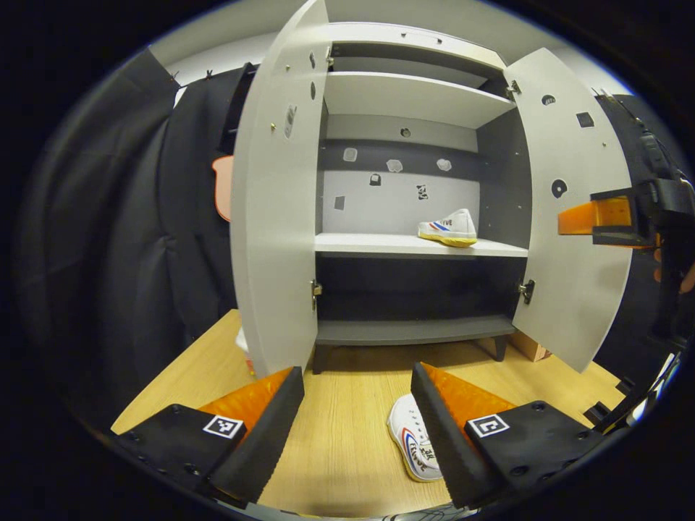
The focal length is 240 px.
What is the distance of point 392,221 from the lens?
0.64 meters

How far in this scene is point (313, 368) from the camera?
1.503 ft

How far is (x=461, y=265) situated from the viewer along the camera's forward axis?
64.2cm

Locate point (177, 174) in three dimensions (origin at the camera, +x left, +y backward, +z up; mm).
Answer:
(669, -659, 384)

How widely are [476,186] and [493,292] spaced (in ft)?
1.22

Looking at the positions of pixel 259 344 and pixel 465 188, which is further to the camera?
pixel 465 188

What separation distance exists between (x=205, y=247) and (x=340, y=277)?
0.57 metres

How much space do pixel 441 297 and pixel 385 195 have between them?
36.9 cm

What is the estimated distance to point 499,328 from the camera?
416 mm

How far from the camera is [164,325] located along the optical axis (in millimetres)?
636

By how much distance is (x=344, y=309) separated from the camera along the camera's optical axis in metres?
0.54

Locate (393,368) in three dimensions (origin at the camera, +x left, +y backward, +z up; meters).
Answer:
(-0.106, -0.482, -0.289)

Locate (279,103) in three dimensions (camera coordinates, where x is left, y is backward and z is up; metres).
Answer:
(0.069, -0.171, 0.175)

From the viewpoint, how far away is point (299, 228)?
0.31 meters

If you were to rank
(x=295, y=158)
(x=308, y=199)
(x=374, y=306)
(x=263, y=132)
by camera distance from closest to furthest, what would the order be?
(x=263, y=132)
(x=295, y=158)
(x=308, y=199)
(x=374, y=306)

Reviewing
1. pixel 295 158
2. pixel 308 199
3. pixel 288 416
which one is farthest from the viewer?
pixel 308 199

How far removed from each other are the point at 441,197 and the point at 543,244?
1.157 ft

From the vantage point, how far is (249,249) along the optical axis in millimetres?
160

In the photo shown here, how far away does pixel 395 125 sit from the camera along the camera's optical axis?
56.8cm

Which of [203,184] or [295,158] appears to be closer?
[295,158]

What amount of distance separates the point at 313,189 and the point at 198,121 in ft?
2.73

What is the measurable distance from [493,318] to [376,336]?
0.982ft
